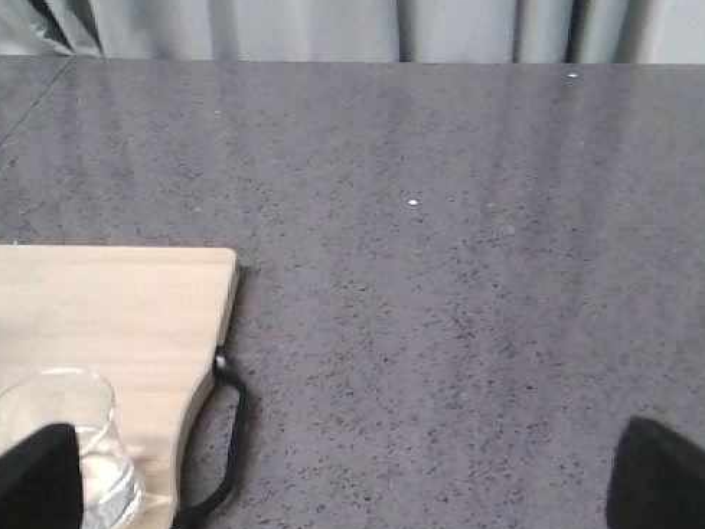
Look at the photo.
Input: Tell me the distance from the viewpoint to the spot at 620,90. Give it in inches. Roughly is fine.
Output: 25
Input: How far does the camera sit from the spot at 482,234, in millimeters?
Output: 473
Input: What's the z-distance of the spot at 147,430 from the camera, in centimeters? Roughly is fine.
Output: 33
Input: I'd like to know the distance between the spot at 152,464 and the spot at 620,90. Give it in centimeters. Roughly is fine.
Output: 53
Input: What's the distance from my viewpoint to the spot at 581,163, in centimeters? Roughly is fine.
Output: 54
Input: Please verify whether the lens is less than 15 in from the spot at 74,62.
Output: nope
